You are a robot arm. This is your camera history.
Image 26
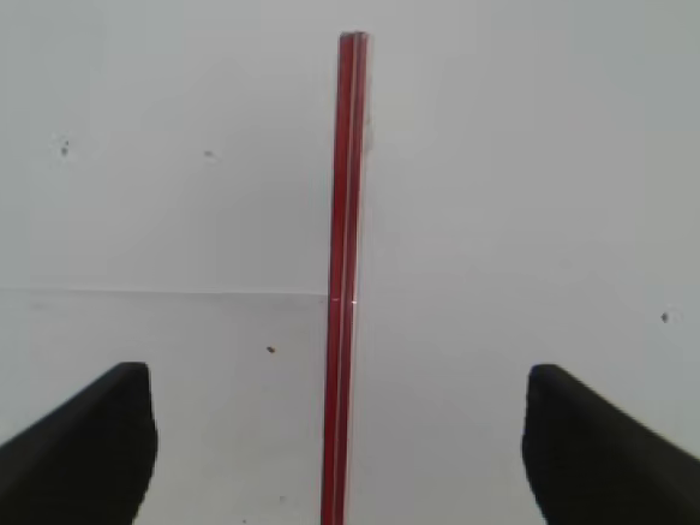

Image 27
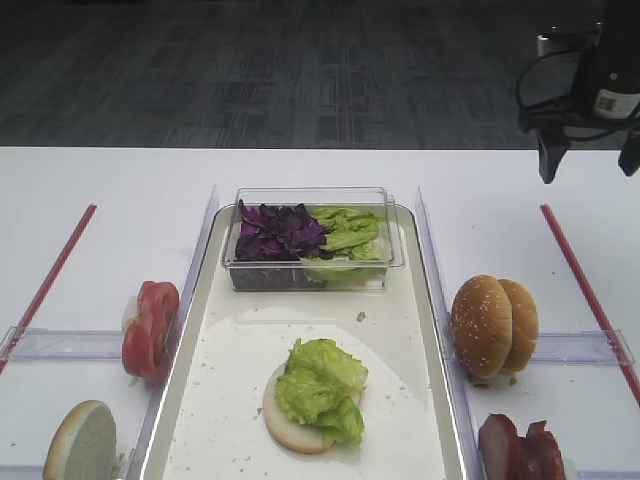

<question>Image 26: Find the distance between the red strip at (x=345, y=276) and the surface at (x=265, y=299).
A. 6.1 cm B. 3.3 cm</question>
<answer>B</answer>
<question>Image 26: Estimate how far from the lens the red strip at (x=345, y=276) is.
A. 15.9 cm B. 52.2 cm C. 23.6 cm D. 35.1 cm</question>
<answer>C</answer>
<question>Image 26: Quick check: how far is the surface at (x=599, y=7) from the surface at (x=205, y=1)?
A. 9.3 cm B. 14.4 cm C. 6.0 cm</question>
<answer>B</answer>
